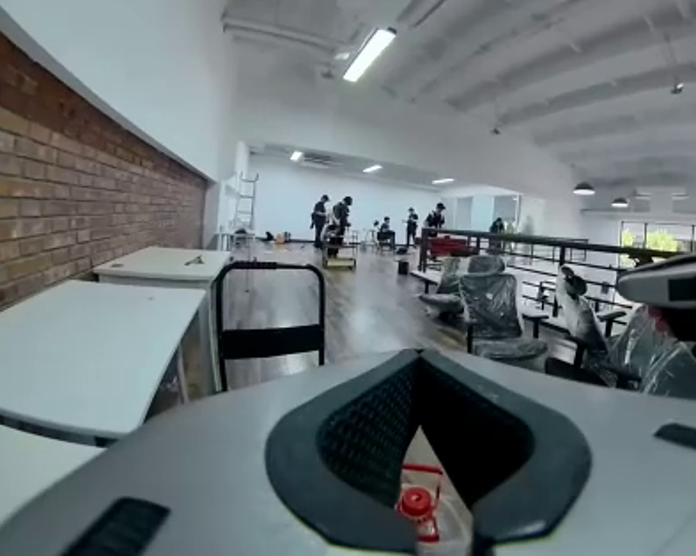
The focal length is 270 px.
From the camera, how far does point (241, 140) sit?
145.17 inches

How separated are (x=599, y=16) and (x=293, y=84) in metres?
4.334

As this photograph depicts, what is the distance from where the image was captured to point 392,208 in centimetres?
557.1

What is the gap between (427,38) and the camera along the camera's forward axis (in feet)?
7.931

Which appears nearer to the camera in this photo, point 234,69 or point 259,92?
point 234,69

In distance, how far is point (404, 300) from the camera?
368.5cm

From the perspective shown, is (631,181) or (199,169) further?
(631,181)

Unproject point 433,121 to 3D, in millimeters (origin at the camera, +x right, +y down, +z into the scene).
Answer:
(1488, -2890, 4213)

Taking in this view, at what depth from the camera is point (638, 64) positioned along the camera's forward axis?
5.183 ft

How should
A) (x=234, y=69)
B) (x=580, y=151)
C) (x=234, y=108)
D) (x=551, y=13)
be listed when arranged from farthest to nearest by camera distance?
(x=580, y=151), (x=234, y=108), (x=234, y=69), (x=551, y=13)

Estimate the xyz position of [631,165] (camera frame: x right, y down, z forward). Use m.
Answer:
(6.304, -2.303, 3.560)

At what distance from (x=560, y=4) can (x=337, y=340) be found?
396.5 cm

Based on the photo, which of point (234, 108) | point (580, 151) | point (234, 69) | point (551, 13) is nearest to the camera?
point (551, 13)

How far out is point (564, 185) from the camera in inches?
199.65

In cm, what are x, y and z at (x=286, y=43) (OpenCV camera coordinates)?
(-75.3, -226.8, 209.4)

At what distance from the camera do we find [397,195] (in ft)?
17.948

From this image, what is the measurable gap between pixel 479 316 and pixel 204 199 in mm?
3681

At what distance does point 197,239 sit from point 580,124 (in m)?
7.186

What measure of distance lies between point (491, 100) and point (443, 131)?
108.8 centimetres

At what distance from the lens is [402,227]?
221.34 inches

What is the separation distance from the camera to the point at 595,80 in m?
2.350

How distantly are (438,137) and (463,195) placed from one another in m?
1.450

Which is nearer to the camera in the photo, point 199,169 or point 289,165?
point 199,169
